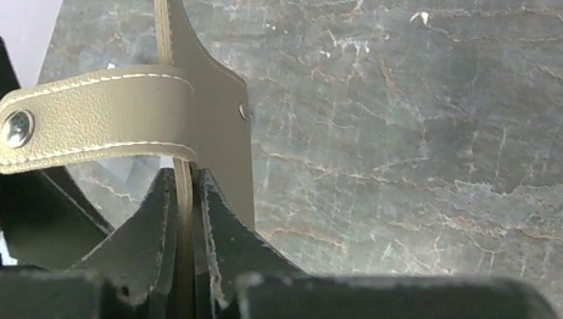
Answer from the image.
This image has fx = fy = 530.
What is the direct line distance between point column 92, row 138 and point column 148, row 42? (Unit: cm) Just the number. Answer: 44.8
What is the direct line distance between point column 45, row 10 and point column 185, row 132? (Unit: cm) Just the number. Answer: 72.7
What is the direct line distance between point column 382, row 15 and point column 488, row 29? (Unit: cm) Just the number. Answer: 7.0
Which one is closer up, point column 148, row 42 or point column 185, row 132? Answer: point column 185, row 132
Estimate how far from the lens point column 92, row 138 is. (Unit: cm) Just the number. Answer: 11.2
